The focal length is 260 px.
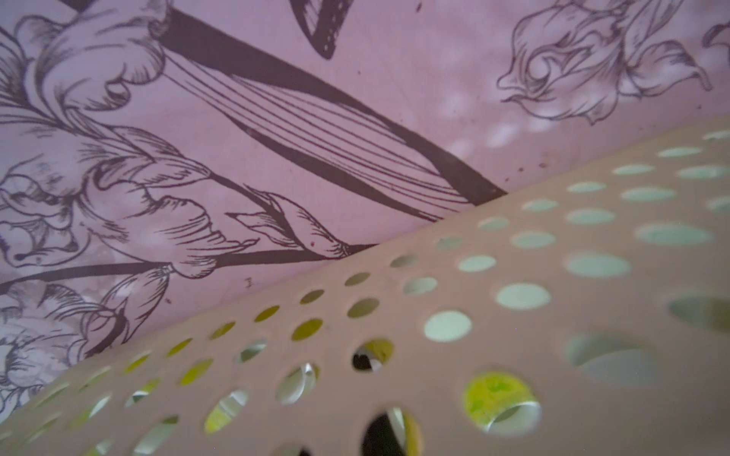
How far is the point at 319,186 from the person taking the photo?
0.091 metres

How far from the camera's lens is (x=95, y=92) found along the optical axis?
3.05 inches

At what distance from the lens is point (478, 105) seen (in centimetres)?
8.8

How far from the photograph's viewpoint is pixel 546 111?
0.090m

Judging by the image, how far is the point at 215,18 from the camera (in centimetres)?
7.5

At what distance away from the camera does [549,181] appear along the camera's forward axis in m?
0.095

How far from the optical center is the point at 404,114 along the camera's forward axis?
87 millimetres

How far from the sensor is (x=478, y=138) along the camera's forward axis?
0.298ft

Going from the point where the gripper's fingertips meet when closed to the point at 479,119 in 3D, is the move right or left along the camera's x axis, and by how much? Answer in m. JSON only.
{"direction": "right", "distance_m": 0.044}

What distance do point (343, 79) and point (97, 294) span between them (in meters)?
0.115

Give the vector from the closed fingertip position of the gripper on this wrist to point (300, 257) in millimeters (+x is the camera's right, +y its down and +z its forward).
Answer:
(-20, -39, 2)

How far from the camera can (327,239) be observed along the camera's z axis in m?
0.096

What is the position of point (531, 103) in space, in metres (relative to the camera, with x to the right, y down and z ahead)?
(0.063, -0.039, 0.089)

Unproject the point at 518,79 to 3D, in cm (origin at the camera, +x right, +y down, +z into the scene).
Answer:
(5.6, -4.6, 8.7)

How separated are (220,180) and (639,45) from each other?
0.149 m

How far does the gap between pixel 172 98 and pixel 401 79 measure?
7.3 cm

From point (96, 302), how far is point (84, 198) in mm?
38

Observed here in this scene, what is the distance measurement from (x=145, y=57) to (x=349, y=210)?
0.076m

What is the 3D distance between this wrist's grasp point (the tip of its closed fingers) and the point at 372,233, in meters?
0.047

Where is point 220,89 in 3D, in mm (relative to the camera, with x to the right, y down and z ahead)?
(-41, -39, 80)

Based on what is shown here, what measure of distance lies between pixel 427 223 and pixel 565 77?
0.215 feet
